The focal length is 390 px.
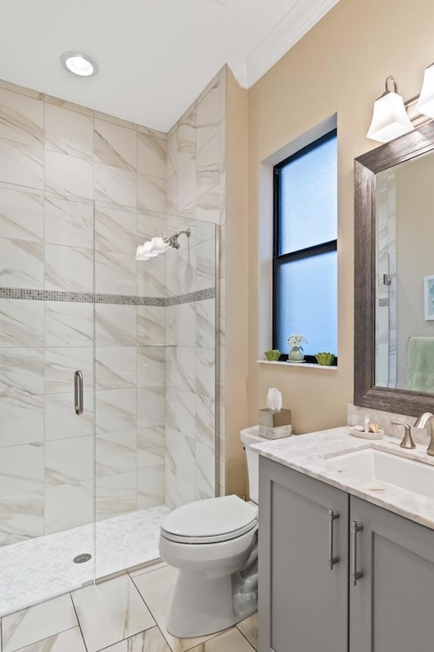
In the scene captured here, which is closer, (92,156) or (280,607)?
(280,607)

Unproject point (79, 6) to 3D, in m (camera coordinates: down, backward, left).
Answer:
(-1.51, -1.97, 0.64)

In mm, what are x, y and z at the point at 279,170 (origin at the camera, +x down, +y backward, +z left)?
(-903, -2339, -370)

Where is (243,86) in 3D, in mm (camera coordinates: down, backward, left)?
(-1415, -2408, -162)

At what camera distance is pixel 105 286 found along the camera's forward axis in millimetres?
2408

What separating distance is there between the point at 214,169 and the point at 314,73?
759 mm

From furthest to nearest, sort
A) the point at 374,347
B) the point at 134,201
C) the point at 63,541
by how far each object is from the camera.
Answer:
the point at 134,201 → the point at 63,541 → the point at 374,347

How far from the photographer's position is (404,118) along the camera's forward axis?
1.41 meters

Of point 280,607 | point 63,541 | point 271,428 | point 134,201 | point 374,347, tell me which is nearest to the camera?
point 280,607

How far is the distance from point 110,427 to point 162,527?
105 centimetres

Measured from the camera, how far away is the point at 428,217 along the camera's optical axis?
137cm

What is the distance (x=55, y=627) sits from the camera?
1.64 m

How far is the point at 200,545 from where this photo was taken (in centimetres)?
152

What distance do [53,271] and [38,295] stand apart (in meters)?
0.18

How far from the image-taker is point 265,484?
131cm

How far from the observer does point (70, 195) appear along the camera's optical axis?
2700mm

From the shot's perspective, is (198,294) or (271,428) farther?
(198,294)

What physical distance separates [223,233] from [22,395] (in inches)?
61.7

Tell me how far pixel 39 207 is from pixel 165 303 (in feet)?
3.11

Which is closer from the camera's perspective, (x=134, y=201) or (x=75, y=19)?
(x=75, y=19)

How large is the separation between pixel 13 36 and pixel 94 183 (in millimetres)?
838

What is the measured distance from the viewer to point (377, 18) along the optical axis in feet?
5.24

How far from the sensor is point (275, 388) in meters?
2.01
